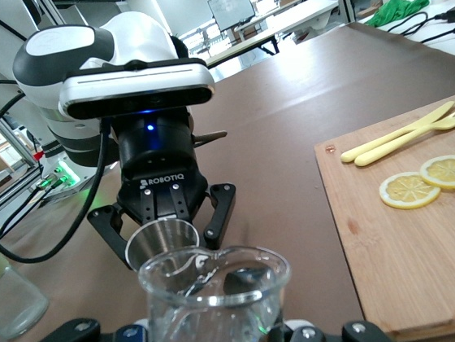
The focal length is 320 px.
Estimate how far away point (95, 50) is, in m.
0.331
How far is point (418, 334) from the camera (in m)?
0.217
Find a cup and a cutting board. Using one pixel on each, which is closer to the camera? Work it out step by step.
Cup: pixel (216, 323), depth: about 11.2 cm
Cutting board: pixel (429, 265), depth: about 24.7 cm
Depths: 11.2 < 24.7
Answer: cup
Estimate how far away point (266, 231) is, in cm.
39.9
